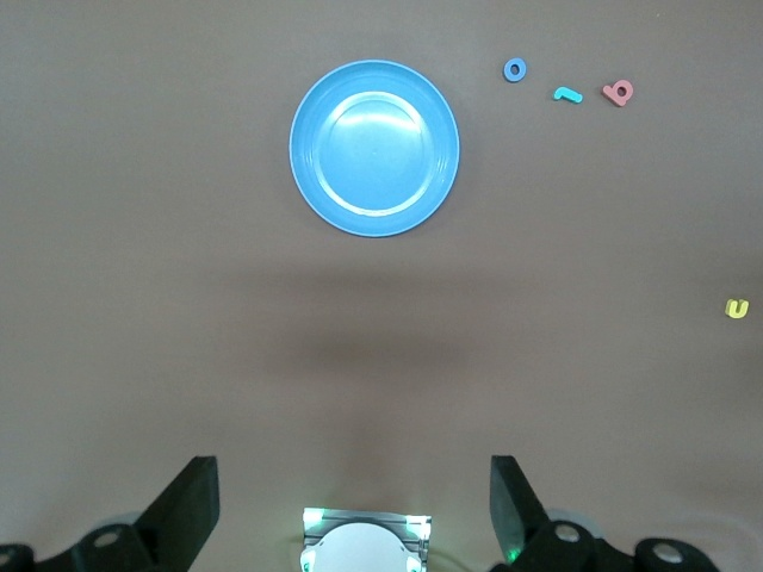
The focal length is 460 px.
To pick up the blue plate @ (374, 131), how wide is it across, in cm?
About 19.6 cm, judging by the image.
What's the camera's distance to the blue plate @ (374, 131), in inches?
Around 21.5 in.
